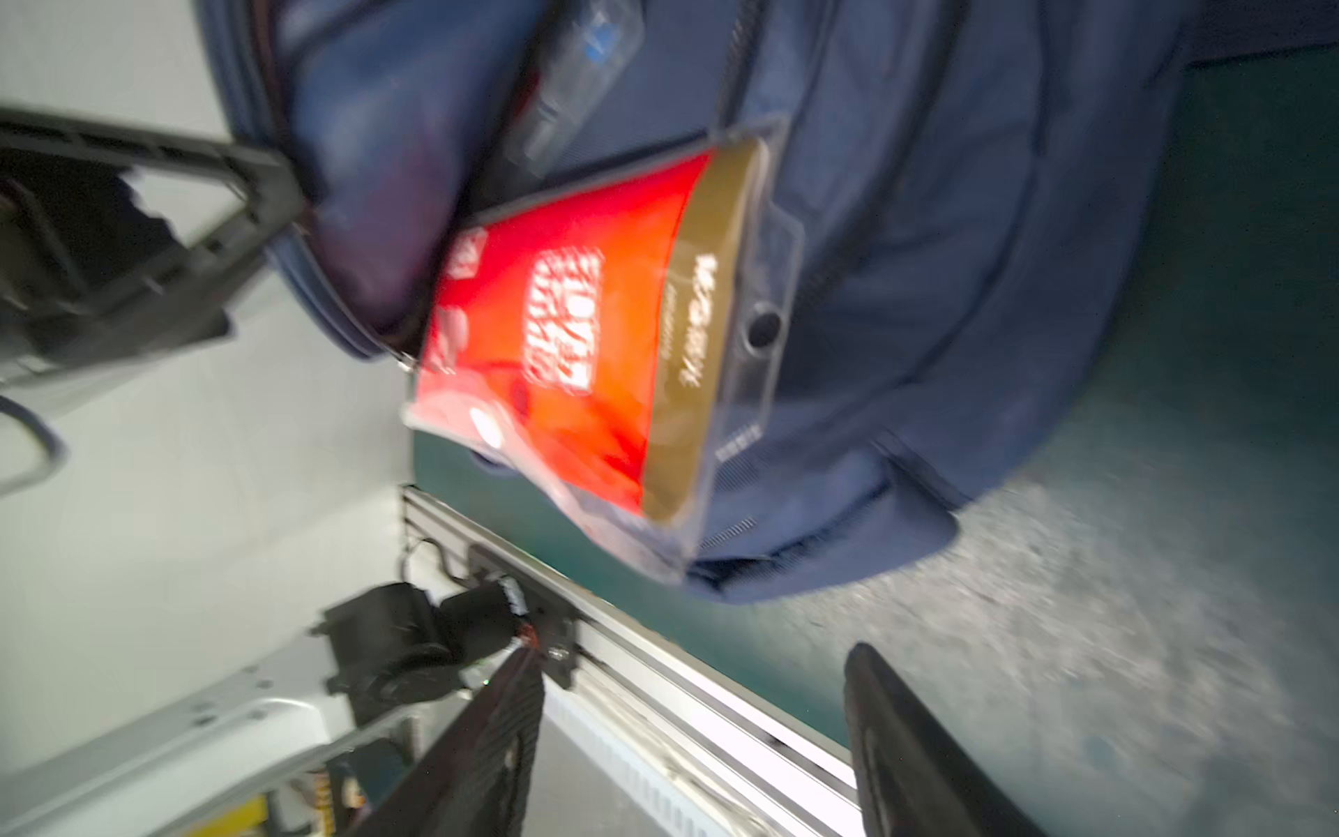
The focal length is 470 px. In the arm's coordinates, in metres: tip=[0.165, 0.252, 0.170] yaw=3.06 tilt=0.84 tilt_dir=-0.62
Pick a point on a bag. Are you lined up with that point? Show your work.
Bag: pixel (973, 146)
Where the gripper would land if it went straight down: (865, 547)
Gap right in the picture ≈ 0.032 m
Gap up in the picture ≈ 0.109 m
Picture right, in the arm's axes = (cos(yaw), sin(yaw)) = (cos(3.06), sin(3.06)) = (-0.997, 0.082)
Picture up, in the arm's axes = (-sin(yaw), cos(yaw)) = (-0.082, -0.997)
Move = gap right · picture right + gap up · picture up = 0.032 · (-0.997, 0.082) + 0.109 · (-0.082, -0.997) = (-0.041, -0.106) m
New position = tip + move = (0.165, 0.252) + (-0.041, -0.106) = (0.124, 0.146) m
Length of the move = √((-0.041)² + (-0.106)²) = 0.114 m
Lined up (within 0.02 m)? 0.114 ≥ 0.02, so no
